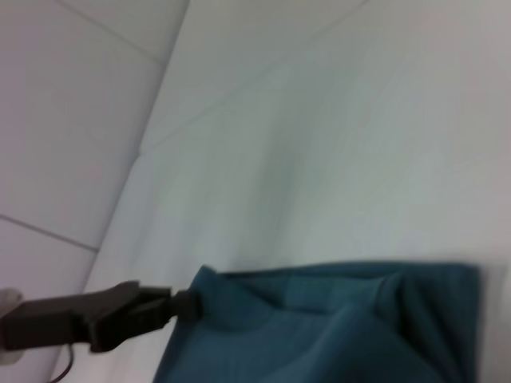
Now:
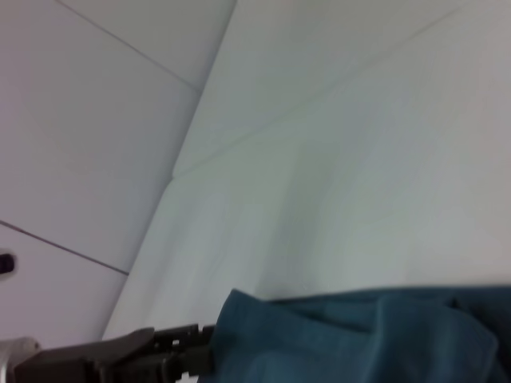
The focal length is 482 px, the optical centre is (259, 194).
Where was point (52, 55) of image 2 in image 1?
[10, 31]
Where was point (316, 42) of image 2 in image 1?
[274, 13]
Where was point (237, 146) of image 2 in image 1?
[201, 119]
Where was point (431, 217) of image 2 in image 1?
[374, 178]
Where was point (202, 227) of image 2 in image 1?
[168, 201]
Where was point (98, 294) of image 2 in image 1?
[69, 271]
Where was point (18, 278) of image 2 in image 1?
out of view
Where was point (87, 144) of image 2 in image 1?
[50, 121]
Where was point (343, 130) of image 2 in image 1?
[299, 99]
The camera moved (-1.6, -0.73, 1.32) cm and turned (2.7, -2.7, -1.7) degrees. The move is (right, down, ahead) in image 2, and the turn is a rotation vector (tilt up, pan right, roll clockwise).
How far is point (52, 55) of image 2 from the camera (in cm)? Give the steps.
Match in image 1: (10, 31)
Lens distortion: small
Without the rotation = (10, 31) rotated by (-2.7, 2.7, 1.7) degrees = (46, 53)
Parallax in x = 46 − 52 = -6 px, too small to triangulate
Depth ≈ 81.8 cm
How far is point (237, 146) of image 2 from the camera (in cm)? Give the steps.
Match in image 1: (201, 119)
Lens distortion: small
Without the rotation = (201, 119) rotated by (-2.7, 2.7, 1.7) degrees = (226, 141)
Parallax in x = 226 − 237 = -11 px
Pixels from centre = 226 − 259 = -33 px
Depth = (focal length × move right − pixels from centre × move ahead) / parallax = (482 × (-1.6) − (-33) × 1.32) / (-11) = (-771.2 − (-43.56)) / (-11) = -727.64 / (-11) = 66.1 cm
